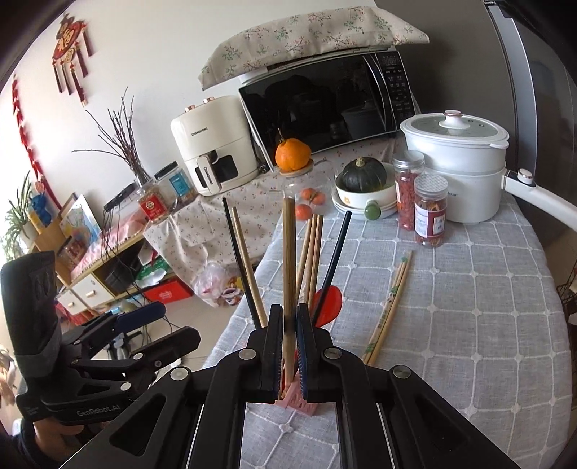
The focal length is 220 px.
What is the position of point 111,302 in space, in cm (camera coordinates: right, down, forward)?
(-101.3, 27.3, 93.7)

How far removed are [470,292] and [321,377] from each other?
310mm

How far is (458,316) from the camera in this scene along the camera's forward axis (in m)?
0.23

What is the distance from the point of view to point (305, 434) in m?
0.20

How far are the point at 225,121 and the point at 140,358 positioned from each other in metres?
0.62

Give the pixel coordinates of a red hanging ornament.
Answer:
(70, 53)

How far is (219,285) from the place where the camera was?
683mm

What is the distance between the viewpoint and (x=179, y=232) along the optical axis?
2.219 feet

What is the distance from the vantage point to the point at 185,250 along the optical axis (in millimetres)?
728

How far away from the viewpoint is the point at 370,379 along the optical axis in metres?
0.07

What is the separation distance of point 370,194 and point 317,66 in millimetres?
350

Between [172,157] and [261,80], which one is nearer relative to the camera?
[261,80]

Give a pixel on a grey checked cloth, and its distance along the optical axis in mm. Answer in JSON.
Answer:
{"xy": [469, 307], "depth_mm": 232}

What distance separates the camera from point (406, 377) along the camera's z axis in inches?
2.39

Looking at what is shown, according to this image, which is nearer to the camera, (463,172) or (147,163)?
(463,172)

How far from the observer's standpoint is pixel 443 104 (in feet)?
1.54

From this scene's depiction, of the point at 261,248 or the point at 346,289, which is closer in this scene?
the point at 346,289

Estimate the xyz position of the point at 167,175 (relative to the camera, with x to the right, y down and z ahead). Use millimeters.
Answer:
(-404, -258, 616)

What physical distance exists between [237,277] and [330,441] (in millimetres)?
631
